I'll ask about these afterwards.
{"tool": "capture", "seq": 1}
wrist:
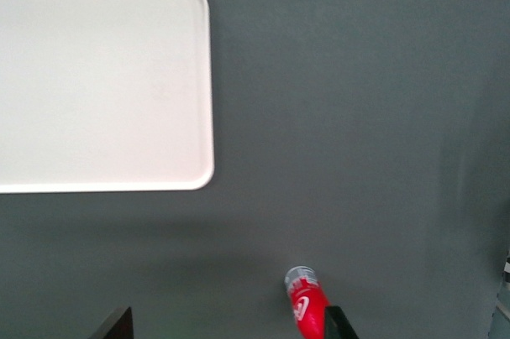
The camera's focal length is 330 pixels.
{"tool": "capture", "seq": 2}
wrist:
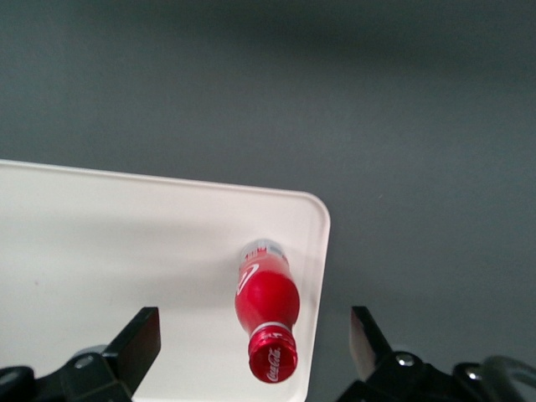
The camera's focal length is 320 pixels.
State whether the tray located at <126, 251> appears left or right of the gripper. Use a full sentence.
To line up with the tray located at <126, 251>, the gripper must shift left.
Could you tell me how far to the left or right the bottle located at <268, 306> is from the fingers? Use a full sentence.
The sideways correction needed to align the end effector with the bottle located at <268, 306> is 0.3 inches to the right.
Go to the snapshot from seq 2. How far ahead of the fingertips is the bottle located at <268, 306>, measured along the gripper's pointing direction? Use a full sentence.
Projected onto the approach axis, the distance from the fingertips to the bottle located at <268, 306> comes to 1.7 inches.
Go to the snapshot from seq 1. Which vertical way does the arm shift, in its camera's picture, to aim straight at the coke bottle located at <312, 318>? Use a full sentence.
Pointing the TCP at the coke bottle located at <312, 318> means moving it in the image down.
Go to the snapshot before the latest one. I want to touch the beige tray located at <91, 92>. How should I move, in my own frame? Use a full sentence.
To touch the beige tray located at <91, 92>, the robot must shift its gripper 7.6 inches to the left, 6.3 inches up and 11.4 inches forward.
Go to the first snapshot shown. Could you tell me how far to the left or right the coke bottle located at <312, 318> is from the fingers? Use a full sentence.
The arm's lateral step to align the jaws with the coke bottle located at <312, 318> is 3.5 inches to the right.
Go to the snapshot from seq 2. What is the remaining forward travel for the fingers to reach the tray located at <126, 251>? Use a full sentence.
The forward distance from the fingertips along the tool axis to the tray located at <126, 251> is 7.1 inches.
